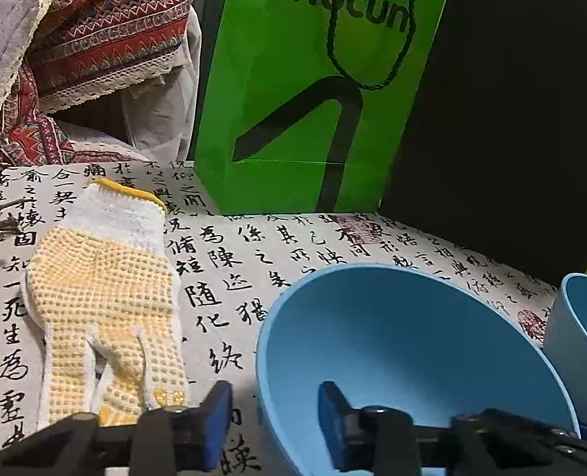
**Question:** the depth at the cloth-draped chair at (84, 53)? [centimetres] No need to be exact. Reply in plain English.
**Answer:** The cloth-draped chair at (84, 53) sits 70 cm from the camera.

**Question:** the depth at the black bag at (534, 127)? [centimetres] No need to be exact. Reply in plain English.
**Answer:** The black bag at (534, 127) sits 37 cm from the camera.

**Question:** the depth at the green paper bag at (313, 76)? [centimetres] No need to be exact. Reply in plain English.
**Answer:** The green paper bag at (313, 76) sits 33 cm from the camera.

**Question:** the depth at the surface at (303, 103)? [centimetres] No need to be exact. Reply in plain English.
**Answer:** The surface at (303, 103) sits 34 cm from the camera.

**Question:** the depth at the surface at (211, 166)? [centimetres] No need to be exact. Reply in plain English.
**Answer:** The surface at (211, 166) sits 38 cm from the camera.

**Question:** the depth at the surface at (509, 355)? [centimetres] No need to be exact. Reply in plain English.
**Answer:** The surface at (509, 355) sits 20 cm from the camera.

